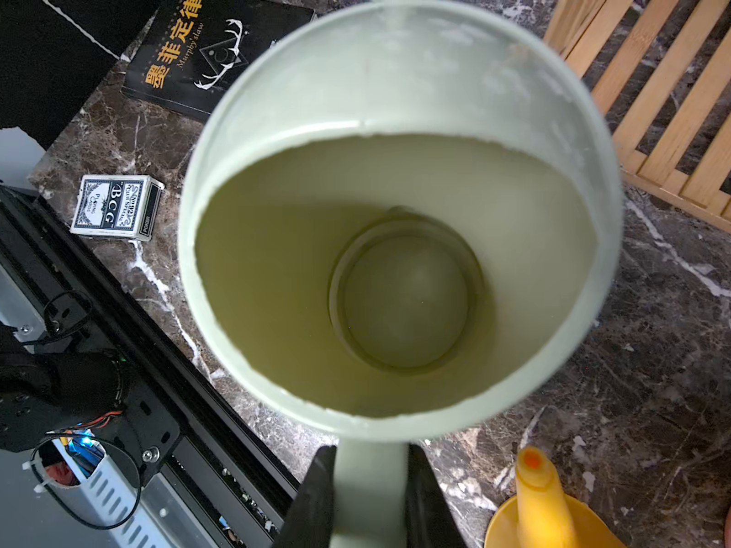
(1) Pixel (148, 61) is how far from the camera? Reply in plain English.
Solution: In camera coordinates, pixel (148, 61) has a depth of 37.6 centimeters.
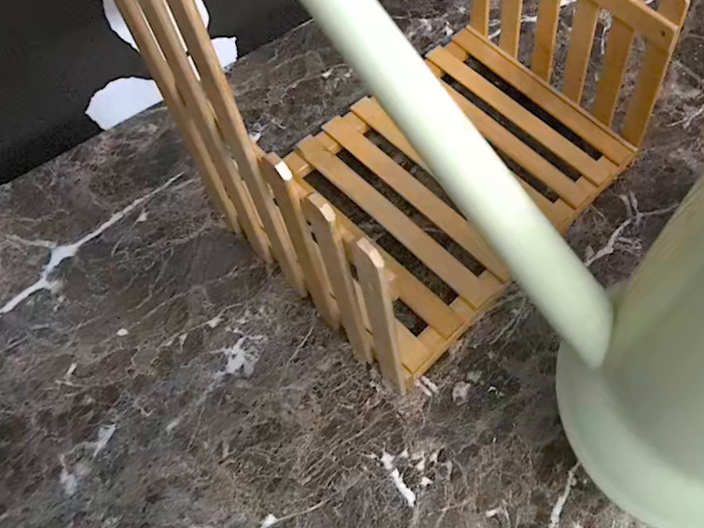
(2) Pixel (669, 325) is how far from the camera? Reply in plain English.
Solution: In camera coordinates, pixel (669, 325) has a depth of 22.7 centimeters.
